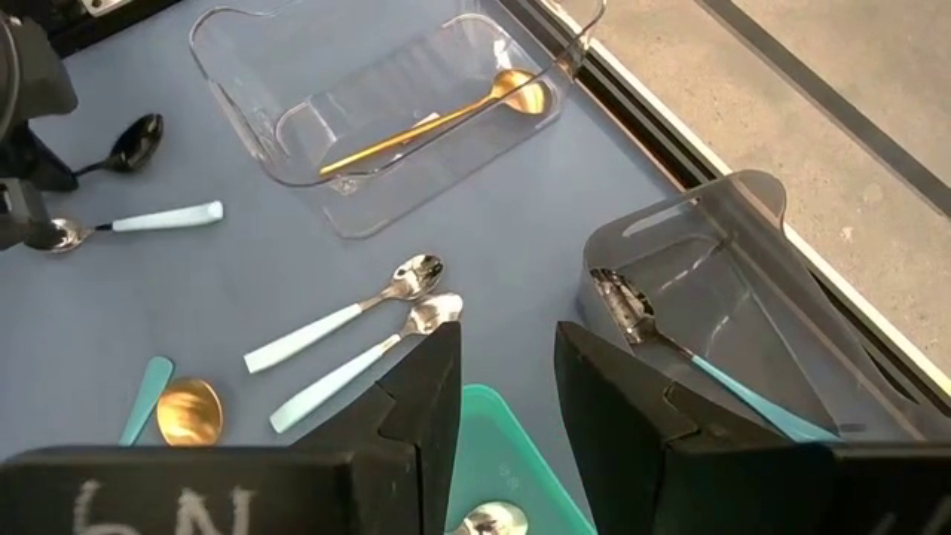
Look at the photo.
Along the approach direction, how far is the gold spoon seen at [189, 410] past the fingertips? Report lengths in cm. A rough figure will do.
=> Looks like 17 cm.
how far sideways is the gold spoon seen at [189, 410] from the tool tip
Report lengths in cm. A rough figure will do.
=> Close to 20 cm left.
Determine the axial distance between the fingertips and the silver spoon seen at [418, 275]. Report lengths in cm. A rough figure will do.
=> 24 cm in the pointing direction.
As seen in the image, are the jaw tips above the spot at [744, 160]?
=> No.
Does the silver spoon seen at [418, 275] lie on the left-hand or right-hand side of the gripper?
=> Left, no doubt.
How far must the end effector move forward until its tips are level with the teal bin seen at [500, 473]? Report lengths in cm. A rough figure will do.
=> About 15 cm.
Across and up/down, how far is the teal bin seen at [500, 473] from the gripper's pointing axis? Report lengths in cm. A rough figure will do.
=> Go 1 cm right and 19 cm down.
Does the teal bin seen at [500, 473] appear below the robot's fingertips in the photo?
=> Yes.
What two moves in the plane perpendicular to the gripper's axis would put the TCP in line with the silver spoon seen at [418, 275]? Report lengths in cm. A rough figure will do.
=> It's 5 cm left and 8 cm down.
